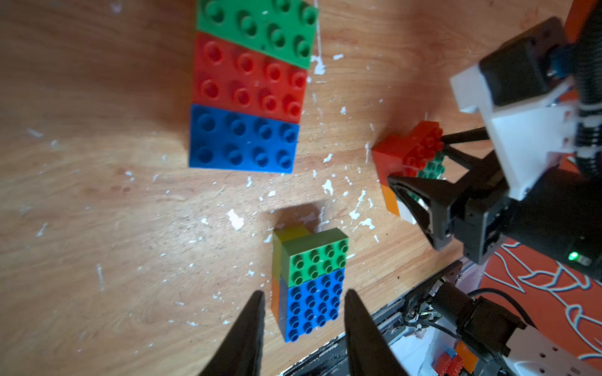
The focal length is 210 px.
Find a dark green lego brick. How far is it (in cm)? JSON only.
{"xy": [314, 253], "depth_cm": 18.3}
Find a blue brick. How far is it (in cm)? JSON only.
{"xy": [235, 141], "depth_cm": 12.2}
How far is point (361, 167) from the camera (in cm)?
23.9
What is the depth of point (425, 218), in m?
0.225
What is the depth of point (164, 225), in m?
0.154
